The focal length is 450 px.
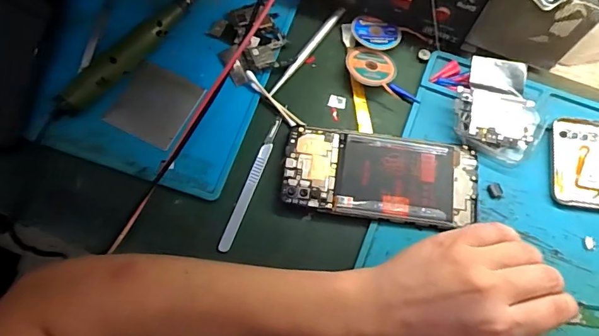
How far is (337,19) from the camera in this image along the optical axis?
421 mm

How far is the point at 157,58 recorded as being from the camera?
404 millimetres

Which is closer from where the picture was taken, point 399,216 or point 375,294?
point 375,294

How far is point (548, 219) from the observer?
36.1 centimetres

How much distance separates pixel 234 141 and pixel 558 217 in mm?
275

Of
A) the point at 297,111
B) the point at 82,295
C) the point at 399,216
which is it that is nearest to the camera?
the point at 82,295

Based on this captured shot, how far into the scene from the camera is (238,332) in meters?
0.290

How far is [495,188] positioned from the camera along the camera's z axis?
366 mm

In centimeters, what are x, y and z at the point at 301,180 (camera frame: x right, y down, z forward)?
(0.2, 1.0, 36.2)

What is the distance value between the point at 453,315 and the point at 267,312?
0.381ft

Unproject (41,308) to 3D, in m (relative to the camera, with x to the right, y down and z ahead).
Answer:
(-0.167, 0.091, 0.288)

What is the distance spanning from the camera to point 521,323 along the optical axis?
26.5 cm

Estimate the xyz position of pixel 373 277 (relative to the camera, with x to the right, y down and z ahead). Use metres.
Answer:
(0.050, 0.075, 0.302)

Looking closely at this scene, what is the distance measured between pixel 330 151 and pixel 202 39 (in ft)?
0.530

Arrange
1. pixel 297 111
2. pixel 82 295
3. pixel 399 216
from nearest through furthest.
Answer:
pixel 82 295, pixel 399 216, pixel 297 111

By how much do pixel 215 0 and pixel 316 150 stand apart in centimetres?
18.1

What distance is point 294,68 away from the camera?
1.328 ft

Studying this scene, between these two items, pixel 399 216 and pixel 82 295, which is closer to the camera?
pixel 82 295

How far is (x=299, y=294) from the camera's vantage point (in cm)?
29.1

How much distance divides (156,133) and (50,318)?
16.6 centimetres

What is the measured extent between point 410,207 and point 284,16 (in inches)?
8.52

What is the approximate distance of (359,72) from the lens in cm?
38.9

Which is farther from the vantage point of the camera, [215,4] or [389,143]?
[215,4]
